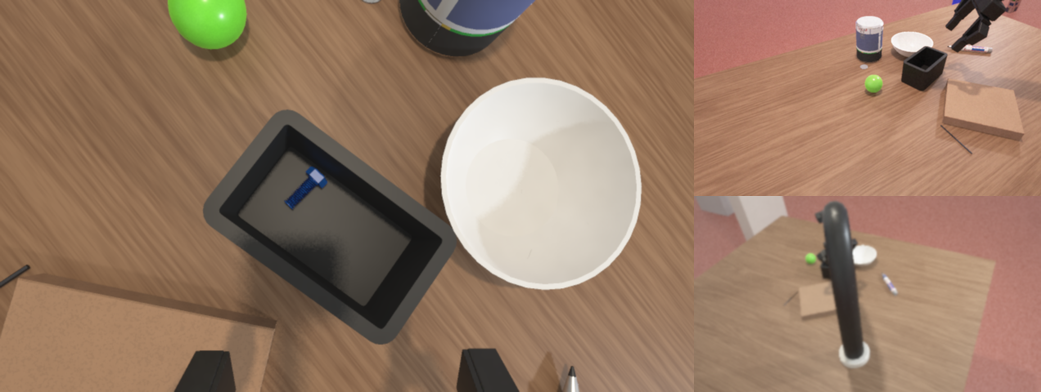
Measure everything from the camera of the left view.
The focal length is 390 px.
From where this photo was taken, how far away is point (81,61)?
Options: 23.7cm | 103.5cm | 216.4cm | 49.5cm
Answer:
23.7cm
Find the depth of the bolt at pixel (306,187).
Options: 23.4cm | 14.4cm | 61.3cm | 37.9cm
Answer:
23.4cm
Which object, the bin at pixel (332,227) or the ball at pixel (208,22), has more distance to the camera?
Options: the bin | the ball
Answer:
the bin
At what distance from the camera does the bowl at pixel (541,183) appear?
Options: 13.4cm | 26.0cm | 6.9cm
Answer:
26.0cm
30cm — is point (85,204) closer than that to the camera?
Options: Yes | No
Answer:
Yes
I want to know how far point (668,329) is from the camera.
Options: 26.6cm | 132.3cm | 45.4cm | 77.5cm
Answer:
26.6cm
